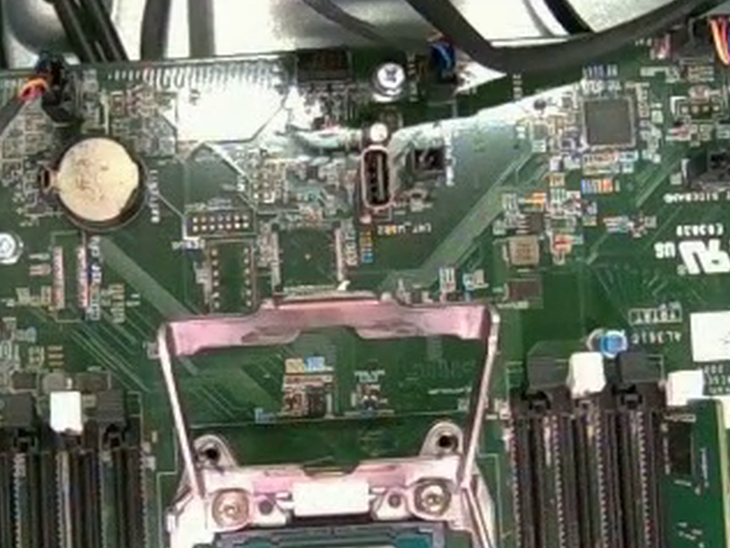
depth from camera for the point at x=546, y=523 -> ~21.2 centimetres
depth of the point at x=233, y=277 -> ~21.8 centimetres
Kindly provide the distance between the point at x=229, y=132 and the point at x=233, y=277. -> ~3.5 centimetres
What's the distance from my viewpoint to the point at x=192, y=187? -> ~22.0 centimetres
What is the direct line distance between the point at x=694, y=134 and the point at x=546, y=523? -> ~10.0 centimetres
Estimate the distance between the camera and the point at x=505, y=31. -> ~24.4 centimetres
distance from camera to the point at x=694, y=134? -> ~23.0 centimetres
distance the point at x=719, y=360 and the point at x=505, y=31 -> ~9.8 centimetres
